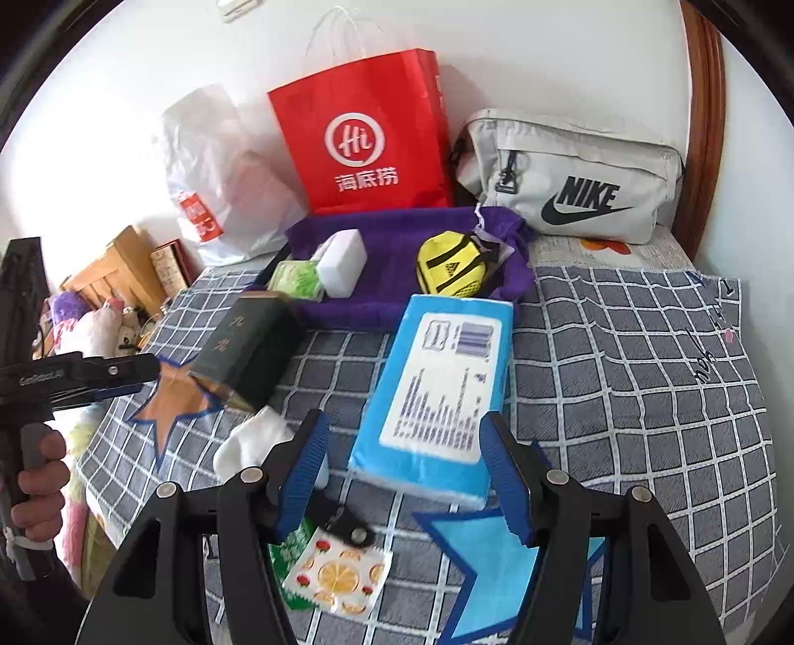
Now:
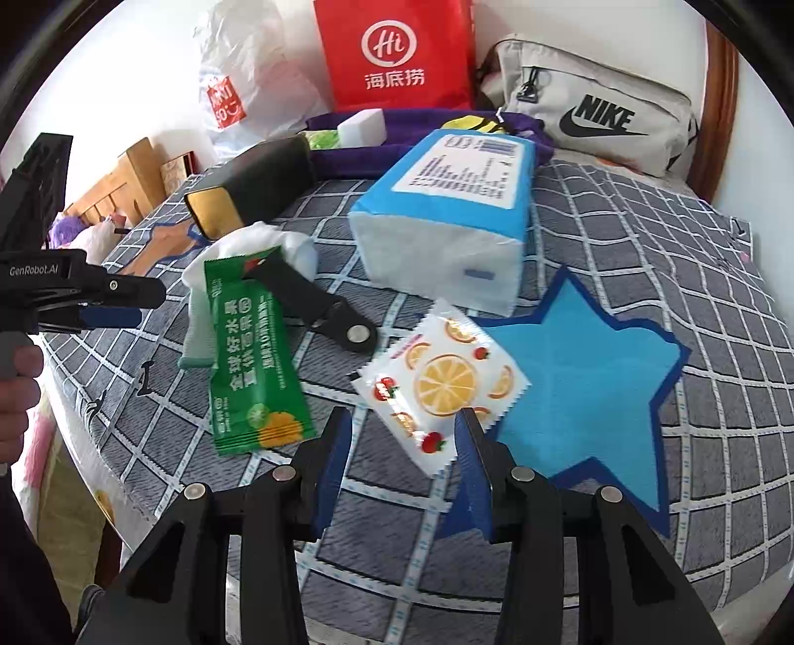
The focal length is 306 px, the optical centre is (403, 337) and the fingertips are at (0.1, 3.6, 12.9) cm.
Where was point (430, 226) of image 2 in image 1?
[413, 486]
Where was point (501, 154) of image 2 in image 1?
[476, 355]
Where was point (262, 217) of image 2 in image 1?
[266, 391]
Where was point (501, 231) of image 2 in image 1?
[471, 492]
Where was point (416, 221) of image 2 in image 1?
[402, 482]
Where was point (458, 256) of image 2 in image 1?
[438, 495]
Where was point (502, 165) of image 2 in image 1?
[476, 382]
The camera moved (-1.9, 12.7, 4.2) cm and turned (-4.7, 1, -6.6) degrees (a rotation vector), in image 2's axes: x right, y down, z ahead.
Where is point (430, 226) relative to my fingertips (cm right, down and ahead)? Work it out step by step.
Match in image 1: (413, 486)
Lens distortion: too large to triangulate
Depth by eye ≈ 13.5 cm
Right of the camera ≈ 1.2 cm
Down from the camera ≈ -5.2 cm
From the fingertips = (right, down, depth) - fingertips = (1.2, -5.2, 13.5) - (0.1, 3.6, 12.9) = (1.1, -8.8, 0.6) cm
Would closing now pinch that exact spot? no
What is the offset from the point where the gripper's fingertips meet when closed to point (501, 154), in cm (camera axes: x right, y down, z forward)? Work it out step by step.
Match in image 1: (476, 355)
Lens distortion: too large to triangulate
Depth by eye ≈ 17.4 cm
Right of the camera ≈ 6.7 cm
Down from the camera ≈ -12.6 cm
From the fingertips = (right, down, depth) - fingertips = (6.7, -12.6, 17.4) - (0.1, 3.6, 12.9) = (6.6, -16.2, 4.5) cm
Would closing now pinch that exact spot? no
